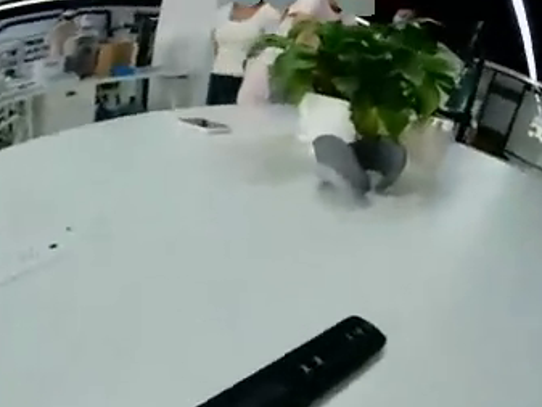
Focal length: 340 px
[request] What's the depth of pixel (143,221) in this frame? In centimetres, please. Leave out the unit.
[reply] 37.3
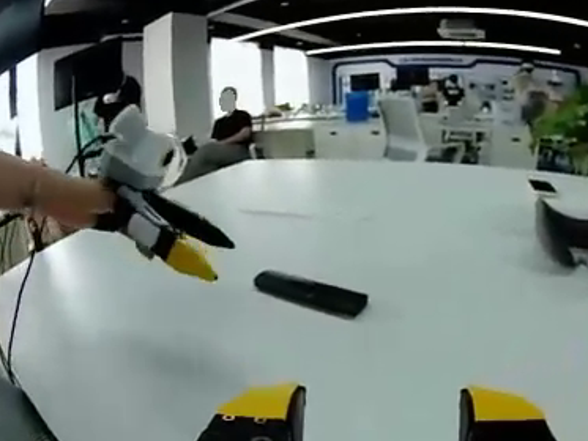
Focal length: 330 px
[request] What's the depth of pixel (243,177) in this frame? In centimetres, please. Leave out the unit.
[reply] 108.1
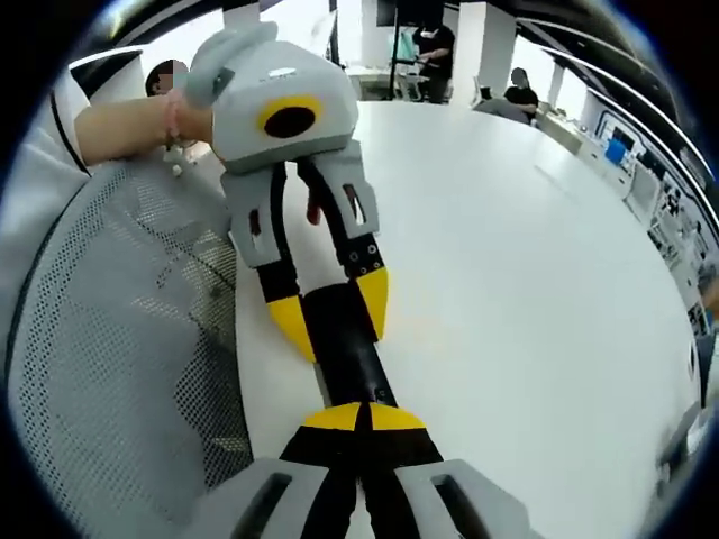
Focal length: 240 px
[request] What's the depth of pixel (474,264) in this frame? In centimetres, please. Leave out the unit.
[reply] 20.2
